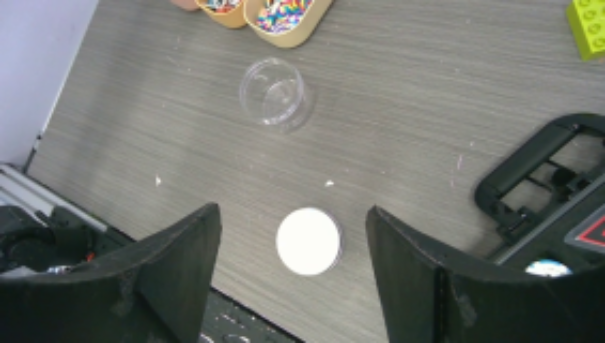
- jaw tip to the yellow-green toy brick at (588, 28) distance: 379 millimetres
